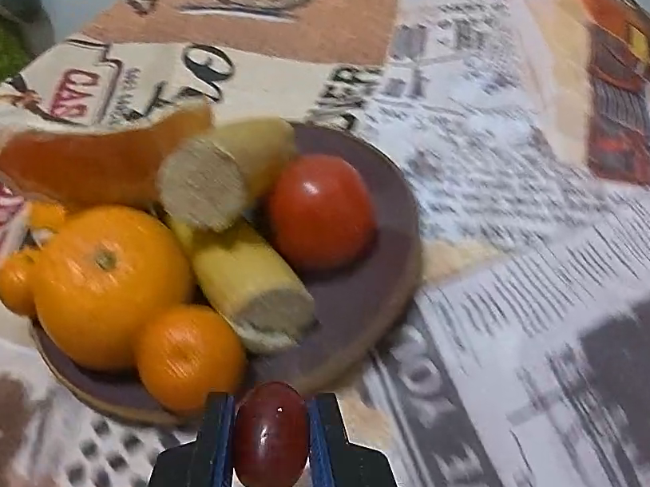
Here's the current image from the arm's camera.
Operator: For a two-finger grasp, how wide is the red tomato, in centimetres? A rough figure will do. Tell me briefly.
Robot: 5 cm
Operator: What depth does the camera see the printed newspaper-pattern cloth at, in centimetres? A rough figure will do. Answer in a sentence.
Robot: It's roughly 19 cm from the lens.
Operator: Which is nearer in depth, the orange wedge or the dark round plate? Tell me briefly.
Robot: Looks like the orange wedge.
Operator: How far back from the lens is the red tomato, in centimetres? A rough figure will do. Answer in a sentence.
Robot: I'd estimate 20 cm.
